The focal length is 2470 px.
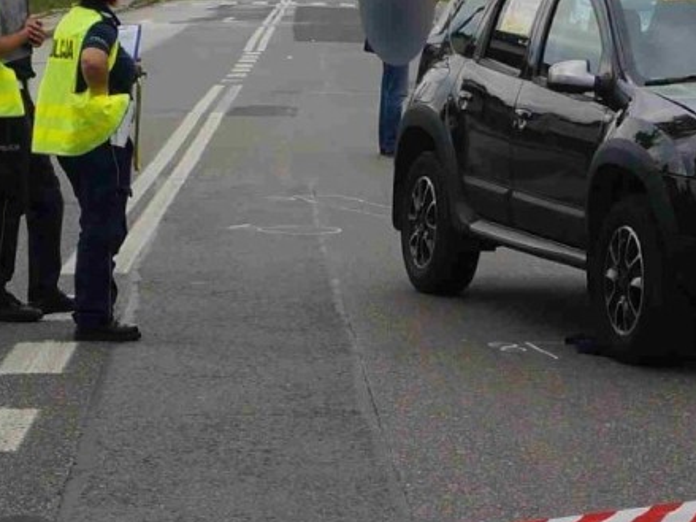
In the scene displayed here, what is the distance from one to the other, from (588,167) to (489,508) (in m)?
3.38

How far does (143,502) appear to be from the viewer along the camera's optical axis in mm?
7081

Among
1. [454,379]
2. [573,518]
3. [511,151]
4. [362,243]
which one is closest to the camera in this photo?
[573,518]

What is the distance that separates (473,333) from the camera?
35.3 ft

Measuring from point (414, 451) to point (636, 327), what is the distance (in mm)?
1903

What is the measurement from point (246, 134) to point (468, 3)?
11519 millimetres

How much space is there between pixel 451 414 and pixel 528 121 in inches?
102

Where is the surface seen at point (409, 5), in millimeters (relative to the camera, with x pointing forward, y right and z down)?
(20018, 501, -2070)

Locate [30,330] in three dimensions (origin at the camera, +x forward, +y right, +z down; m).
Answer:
(10.72, -1.37, 0.30)

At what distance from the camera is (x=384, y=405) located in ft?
28.9

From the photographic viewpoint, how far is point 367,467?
7.64 metres

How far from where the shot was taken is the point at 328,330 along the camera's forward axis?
10.7m

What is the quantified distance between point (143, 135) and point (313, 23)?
136 feet

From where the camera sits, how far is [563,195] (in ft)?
34.5

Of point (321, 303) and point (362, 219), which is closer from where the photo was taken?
point (321, 303)

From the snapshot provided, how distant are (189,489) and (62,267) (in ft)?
18.5

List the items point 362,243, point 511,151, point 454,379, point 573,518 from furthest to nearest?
point 362,243
point 511,151
point 454,379
point 573,518

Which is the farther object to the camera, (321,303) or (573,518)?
(321,303)

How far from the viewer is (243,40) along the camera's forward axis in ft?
166

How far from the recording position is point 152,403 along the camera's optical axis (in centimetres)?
880

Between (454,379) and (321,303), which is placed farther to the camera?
(321,303)

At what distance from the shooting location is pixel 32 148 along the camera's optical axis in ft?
35.0

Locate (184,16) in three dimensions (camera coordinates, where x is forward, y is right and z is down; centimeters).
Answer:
(6998, -462, -690)
